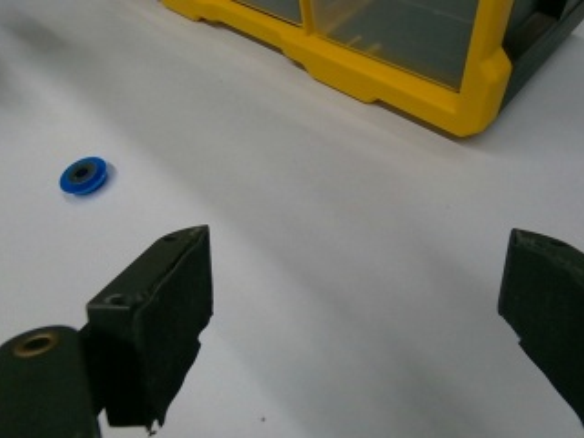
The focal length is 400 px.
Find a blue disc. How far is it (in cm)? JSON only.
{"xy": [83, 177], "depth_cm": 24.2}
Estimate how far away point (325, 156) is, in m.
0.23
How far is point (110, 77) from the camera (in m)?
0.31
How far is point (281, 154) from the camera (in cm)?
23.9
